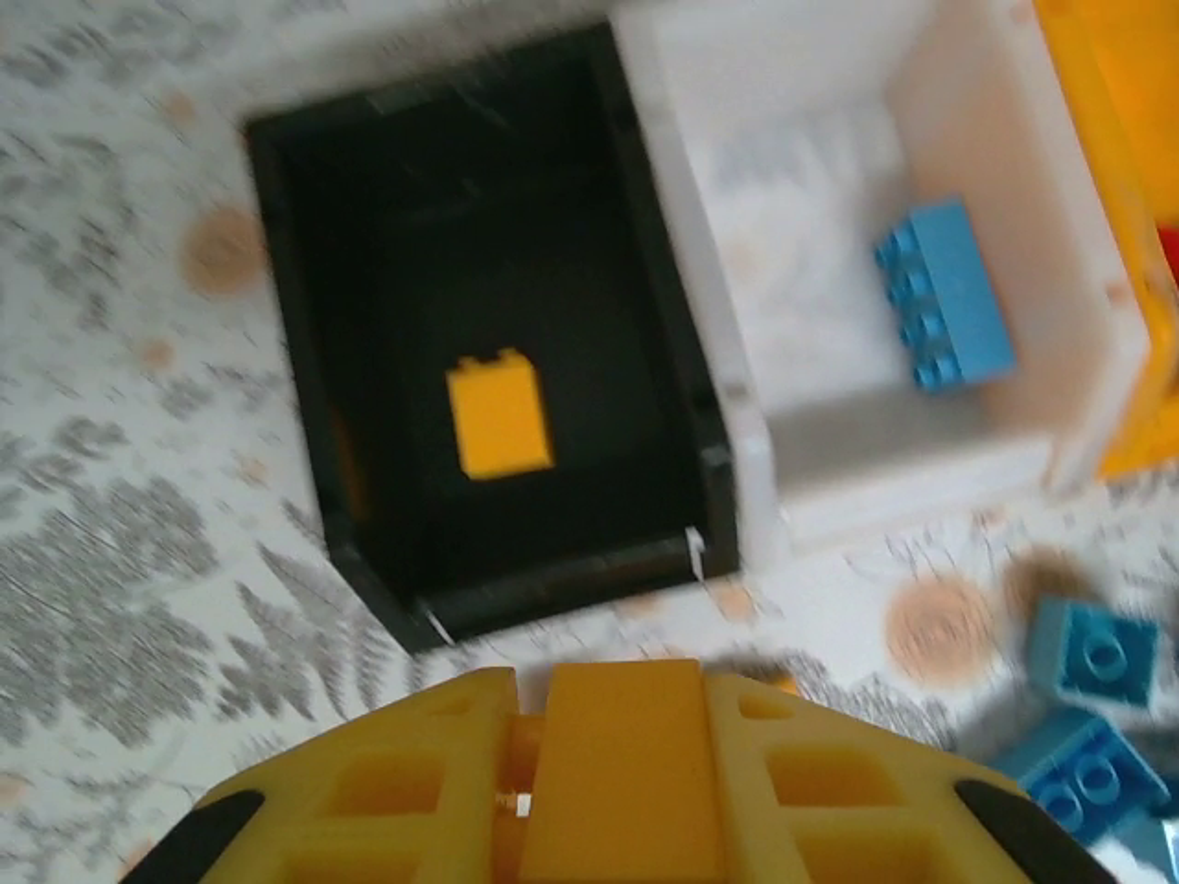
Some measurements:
To tow the white container at 922,470 toward the nearer side edge of the picture, do you pull it right? Answer: yes
A speaker who always confuses left and right asks for 'the right one' of the light blue lego at 944,295 and the orange-yellow lego at 618,794 in this picture. Which do they actually want, the orange-yellow lego at 618,794 or the light blue lego at 944,295? Answer: the orange-yellow lego
Would a photo of the black container at 535,581 taken from the same distance as one of the light blue lego at 944,295 show it larger? Answer: yes
A gripper starting at the camera moves straight at a fixed speed. Which of the orange-yellow lego at 618,794 or the light blue lego at 944,295 takes more time to reach? Answer: the light blue lego
A tally swapped the sizes of the two items. Which item, the black container at 535,581 or the light blue lego at 944,295, did it record as the large one? Answer: the light blue lego
To wedge a folded napkin into the gap between the light blue lego at 944,295 and the orange-yellow lego at 618,794, which side of the orange-yellow lego at 618,794 should it go against, from the camera's view: right or left? Answer: right
